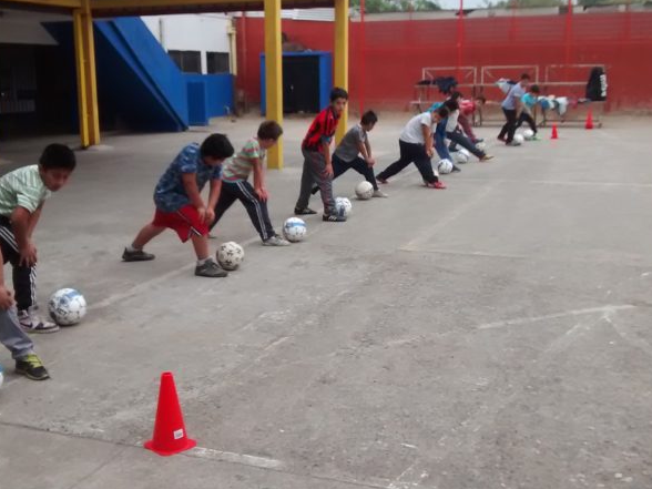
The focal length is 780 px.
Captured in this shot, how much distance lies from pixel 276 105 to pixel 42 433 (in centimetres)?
1123

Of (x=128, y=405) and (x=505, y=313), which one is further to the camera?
(x=505, y=313)

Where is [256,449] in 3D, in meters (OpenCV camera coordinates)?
(-0.35, 1.05, 3.98)

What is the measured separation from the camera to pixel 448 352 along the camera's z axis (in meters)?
5.38

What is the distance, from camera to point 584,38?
2732 centimetres

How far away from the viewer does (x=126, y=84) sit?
22837 mm

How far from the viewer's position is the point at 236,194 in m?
8.59

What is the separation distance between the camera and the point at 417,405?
178 inches

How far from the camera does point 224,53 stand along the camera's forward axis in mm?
32651

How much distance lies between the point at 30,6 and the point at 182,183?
11.7 meters

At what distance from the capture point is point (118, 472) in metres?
3.73

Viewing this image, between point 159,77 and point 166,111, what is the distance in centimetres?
125

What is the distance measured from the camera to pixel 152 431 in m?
4.16

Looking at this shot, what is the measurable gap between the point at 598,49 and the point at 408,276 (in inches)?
896

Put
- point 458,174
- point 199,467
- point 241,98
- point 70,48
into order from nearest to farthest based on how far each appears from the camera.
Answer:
1. point 199,467
2. point 458,174
3. point 70,48
4. point 241,98

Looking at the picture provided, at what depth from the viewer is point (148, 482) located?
3.65m

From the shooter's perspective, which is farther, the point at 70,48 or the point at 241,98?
the point at 241,98

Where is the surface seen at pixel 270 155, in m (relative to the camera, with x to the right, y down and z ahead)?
(-1.12, -1.77, 15.58)

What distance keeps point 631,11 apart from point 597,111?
3.48 m

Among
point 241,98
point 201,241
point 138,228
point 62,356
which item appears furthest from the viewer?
point 241,98

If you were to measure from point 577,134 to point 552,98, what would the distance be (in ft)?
9.67

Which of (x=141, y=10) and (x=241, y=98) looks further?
(x=241, y=98)

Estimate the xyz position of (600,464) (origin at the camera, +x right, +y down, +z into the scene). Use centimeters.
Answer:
(133, 107, 382)
